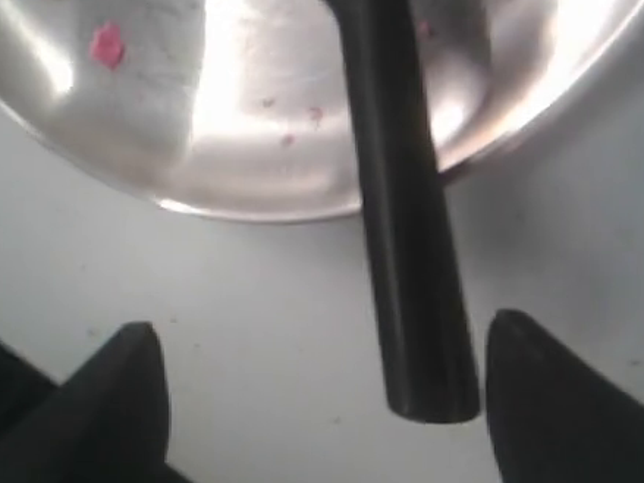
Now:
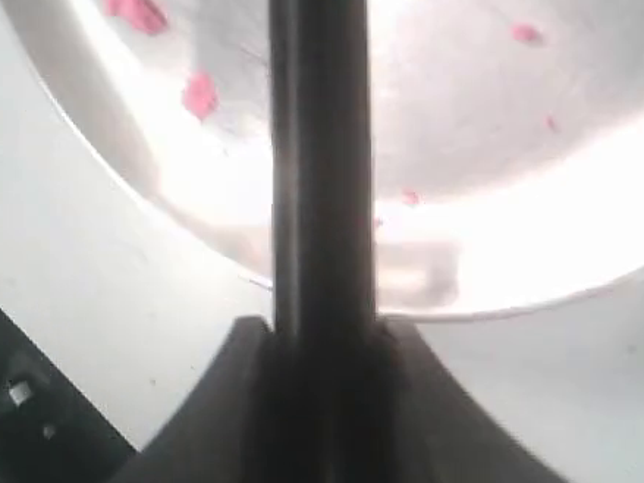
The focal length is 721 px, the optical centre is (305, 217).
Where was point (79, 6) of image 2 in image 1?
out of view
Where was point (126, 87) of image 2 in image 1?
[35, 46]
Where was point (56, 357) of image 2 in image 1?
out of view
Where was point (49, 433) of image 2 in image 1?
out of view
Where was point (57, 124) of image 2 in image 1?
out of view
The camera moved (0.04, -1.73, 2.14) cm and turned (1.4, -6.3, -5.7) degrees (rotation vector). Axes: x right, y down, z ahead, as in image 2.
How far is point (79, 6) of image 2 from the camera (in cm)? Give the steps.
Same point in image 1: out of view, so can't triangulate
Depth by eye ≈ 24.4 cm
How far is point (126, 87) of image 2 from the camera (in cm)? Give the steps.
Same point in image 1: (35, 46)
Lens distortion: small
Corrected for the turn = (35, 46) rotated by (-1.4, 6.3, 5.7) degrees = (140, 49)
Parallax in y = 49 − 87 = -38 px
Pixels from centre = 49 − 217 = -168 px
Depth = (focal length × move down − pixels from centre × move ahead) / parallax = (721 × (-1.73) − (-168) × 2.14) / (-38) = (-1247.33 − (-359.52)) / (-38) = -887.81 / (-38) = 23.4 cm
